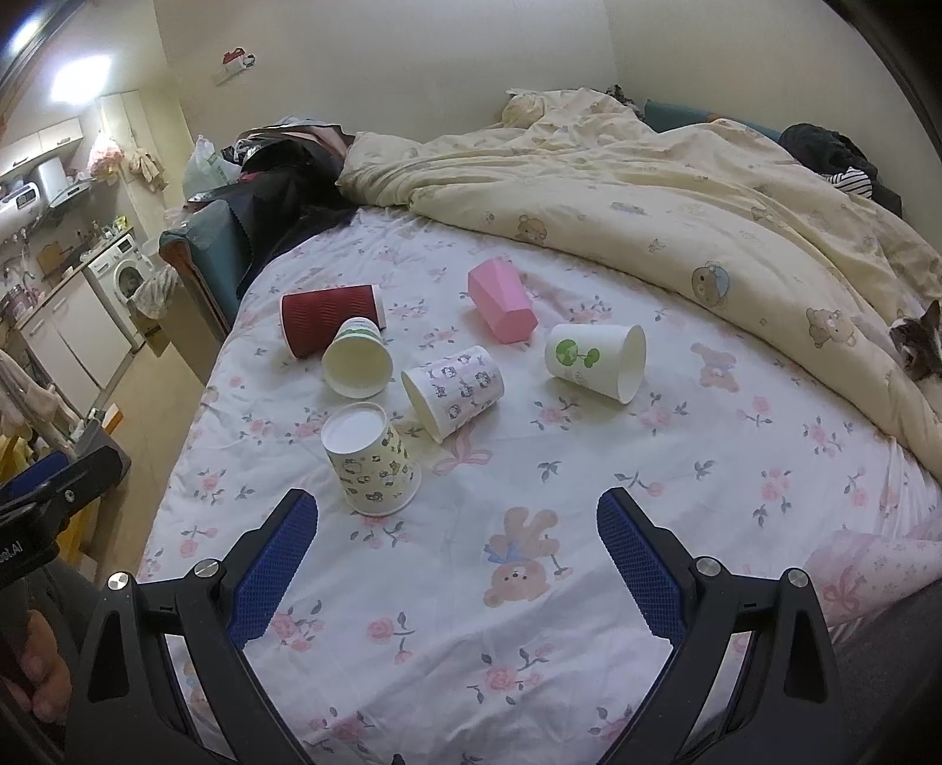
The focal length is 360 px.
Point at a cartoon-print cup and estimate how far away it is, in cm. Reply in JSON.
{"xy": [377, 474], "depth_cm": 25.4}
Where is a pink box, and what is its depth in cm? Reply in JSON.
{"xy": [495, 288], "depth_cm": 39.4}
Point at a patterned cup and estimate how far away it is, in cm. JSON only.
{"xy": [596, 357], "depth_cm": 28.5}
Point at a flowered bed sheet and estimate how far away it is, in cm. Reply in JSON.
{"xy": [472, 625], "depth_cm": 19.7}
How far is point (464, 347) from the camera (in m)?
0.407
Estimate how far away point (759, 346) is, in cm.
29.2
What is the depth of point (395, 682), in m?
0.169
